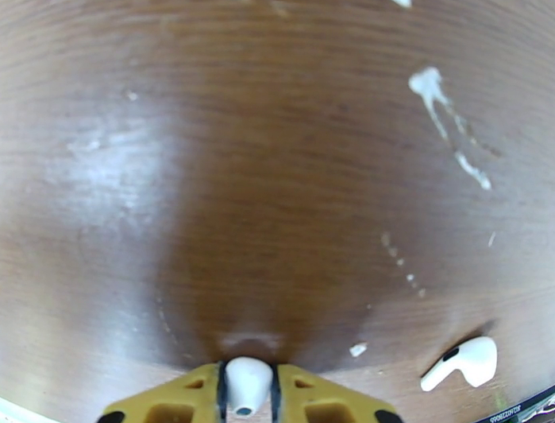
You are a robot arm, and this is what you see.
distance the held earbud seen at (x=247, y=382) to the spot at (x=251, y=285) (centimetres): 3.2
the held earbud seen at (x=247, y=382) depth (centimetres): 8.0
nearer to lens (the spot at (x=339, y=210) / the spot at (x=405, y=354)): spot at (x=339, y=210)
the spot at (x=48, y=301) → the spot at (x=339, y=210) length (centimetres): 7.9
